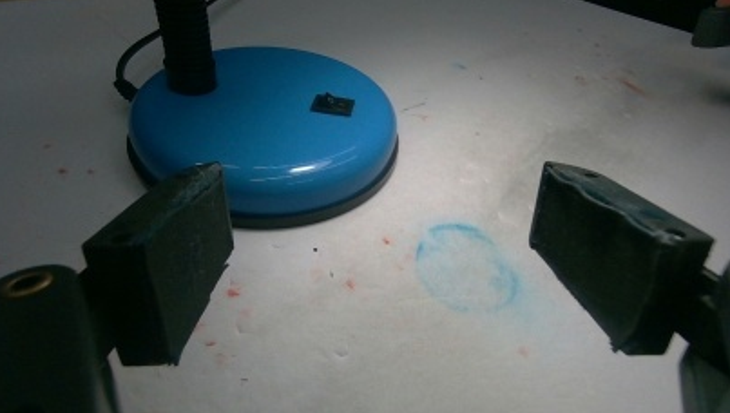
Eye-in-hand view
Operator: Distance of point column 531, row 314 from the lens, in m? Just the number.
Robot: 0.161
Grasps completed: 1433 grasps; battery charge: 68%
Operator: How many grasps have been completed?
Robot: 1433 grasps have been completed.
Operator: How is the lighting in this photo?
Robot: Dim and uneven
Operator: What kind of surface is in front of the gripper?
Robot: A whitish surface with coloured marks
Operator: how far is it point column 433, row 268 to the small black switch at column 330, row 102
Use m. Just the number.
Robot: 0.103
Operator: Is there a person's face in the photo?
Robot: No, there is no face in view.
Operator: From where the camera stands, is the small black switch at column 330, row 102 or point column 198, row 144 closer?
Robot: point column 198, row 144
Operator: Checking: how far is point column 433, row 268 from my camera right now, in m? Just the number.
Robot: 0.172
